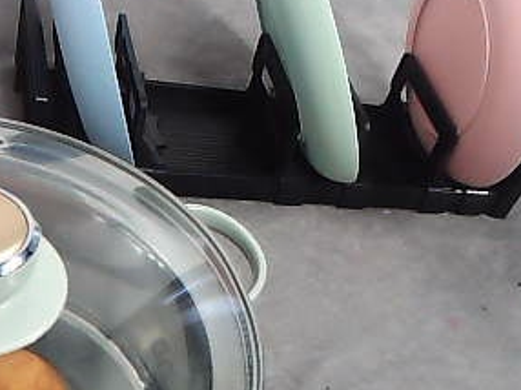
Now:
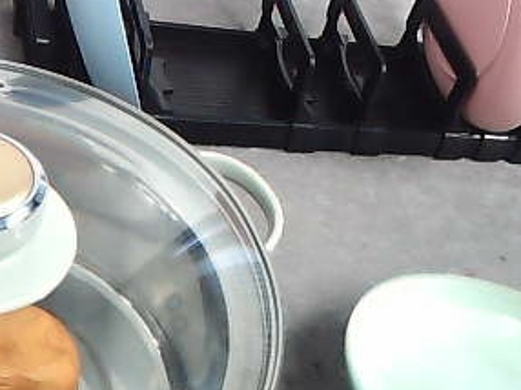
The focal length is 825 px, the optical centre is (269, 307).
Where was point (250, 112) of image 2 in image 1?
[240, 166]
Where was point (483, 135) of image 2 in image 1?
[465, 190]
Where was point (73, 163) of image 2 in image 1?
[67, 215]
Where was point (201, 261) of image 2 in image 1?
[187, 309]
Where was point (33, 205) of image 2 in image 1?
[27, 254]
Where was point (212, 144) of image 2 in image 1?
[203, 197]
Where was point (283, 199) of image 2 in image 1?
[269, 250]
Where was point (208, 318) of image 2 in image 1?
[193, 362]
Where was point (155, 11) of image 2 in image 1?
[150, 71]
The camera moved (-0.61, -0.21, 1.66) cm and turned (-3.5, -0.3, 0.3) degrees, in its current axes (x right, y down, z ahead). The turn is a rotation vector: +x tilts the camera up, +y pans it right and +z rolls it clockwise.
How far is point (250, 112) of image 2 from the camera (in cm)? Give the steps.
Match in image 1: (240, 166)
Lens distortion: small
With the camera's turn undone = (240, 166) rotated by (3.5, 0.3, -0.3) degrees = (243, 114)
Disparity in x = 243 − 250 = -7 px, too small to triangulate
Estimated depth ≈ 62.9 cm
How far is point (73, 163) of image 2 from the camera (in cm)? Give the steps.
Match in image 1: (67, 215)
Lens distortion: small
With the camera's turn undone = (67, 215) rotated by (3.5, 0.3, -0.3) degrees = (69, 165)
Disparity in x = 69 − 73 = -4 px, too small to triangulate
Estimated depth ≈ 38.6 cm
